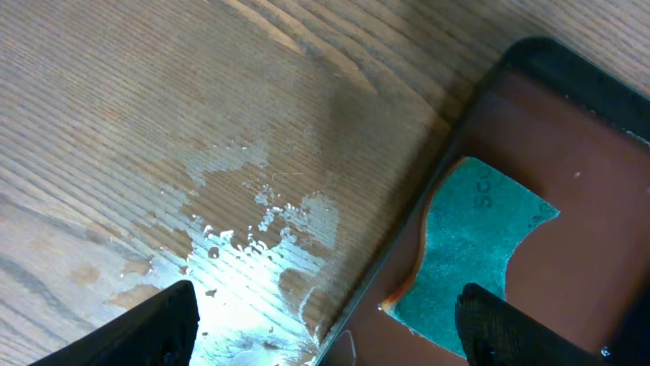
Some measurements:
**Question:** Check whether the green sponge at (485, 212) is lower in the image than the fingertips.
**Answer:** No

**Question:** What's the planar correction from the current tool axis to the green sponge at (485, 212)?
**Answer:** Right by 9.9 cm / down by 3.5 cm

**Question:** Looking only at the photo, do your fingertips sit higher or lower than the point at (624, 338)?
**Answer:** Higher

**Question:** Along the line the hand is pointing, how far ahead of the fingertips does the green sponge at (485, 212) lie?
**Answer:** 10.6 cm

